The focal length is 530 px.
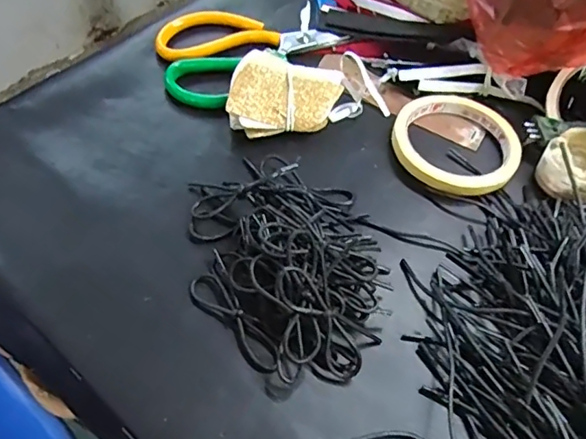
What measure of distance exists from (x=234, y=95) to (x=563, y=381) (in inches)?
10.86

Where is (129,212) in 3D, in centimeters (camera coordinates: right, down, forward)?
(-11.0, -0.5, 35.3)

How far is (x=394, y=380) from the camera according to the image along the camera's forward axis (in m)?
0.31

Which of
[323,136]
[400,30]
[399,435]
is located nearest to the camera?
[399,435]

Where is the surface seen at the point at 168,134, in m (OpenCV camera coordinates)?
(-0.094, -0.064, 0.396)

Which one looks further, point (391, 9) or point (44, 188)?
point (391, 9)

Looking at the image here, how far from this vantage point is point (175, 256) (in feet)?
1.11

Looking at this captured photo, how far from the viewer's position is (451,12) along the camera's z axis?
17.38 inches

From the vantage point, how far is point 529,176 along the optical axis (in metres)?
0.40

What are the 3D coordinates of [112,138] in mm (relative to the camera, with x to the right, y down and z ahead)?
(-131, -59, 383)

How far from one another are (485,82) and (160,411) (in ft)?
1.12

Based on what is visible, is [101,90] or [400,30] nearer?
[101,90]

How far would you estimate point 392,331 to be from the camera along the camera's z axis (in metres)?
0.32

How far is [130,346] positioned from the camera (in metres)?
0.31

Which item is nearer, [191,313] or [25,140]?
[191,313]

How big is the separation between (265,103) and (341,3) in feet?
0.51

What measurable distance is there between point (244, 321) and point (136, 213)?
0.11m

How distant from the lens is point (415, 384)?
310mm

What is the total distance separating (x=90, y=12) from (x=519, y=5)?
4.001ft

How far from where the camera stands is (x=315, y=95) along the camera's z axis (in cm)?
39.7

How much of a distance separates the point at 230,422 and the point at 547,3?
0.34 m

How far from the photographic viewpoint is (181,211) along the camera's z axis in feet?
1.18

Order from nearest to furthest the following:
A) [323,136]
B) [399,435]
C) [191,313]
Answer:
[399,435] → [191,313] → [323,136]
